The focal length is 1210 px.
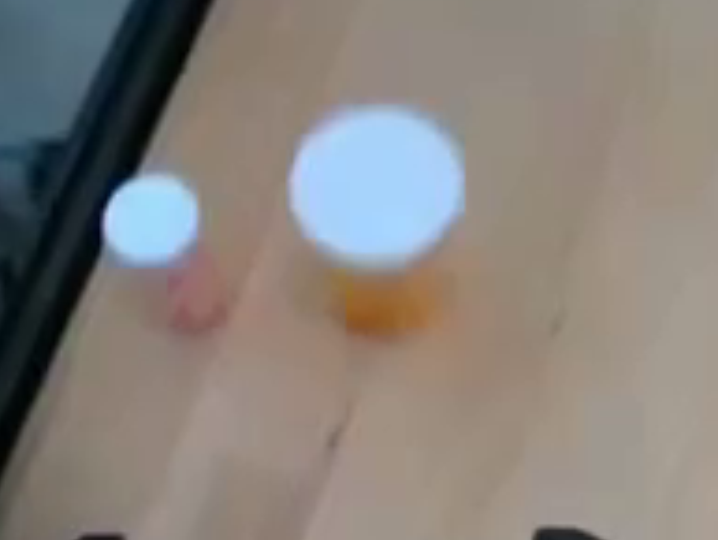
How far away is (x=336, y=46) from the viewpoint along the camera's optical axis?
0.421 metres

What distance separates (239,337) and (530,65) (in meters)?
0.132

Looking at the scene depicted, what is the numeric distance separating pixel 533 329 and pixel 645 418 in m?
0.042

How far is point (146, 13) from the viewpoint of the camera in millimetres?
429

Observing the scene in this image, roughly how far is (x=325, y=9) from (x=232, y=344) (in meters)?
0.126

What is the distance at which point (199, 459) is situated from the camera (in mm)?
365

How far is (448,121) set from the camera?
0.405 m

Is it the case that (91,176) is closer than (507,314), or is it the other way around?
(507,314)

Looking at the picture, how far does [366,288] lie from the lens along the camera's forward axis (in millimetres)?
335

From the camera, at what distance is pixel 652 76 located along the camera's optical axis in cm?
40.6

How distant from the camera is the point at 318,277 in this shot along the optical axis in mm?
386

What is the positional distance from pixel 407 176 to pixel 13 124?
3.747 ft

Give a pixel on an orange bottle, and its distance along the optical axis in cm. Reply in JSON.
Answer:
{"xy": [373, 221], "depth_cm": 31.7}

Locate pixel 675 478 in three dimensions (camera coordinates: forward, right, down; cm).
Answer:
(35.3, 9.0, 6.0)

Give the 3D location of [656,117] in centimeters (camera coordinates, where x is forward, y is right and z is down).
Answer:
(40.0, 9.3, -4.7)

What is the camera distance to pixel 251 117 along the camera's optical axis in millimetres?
413
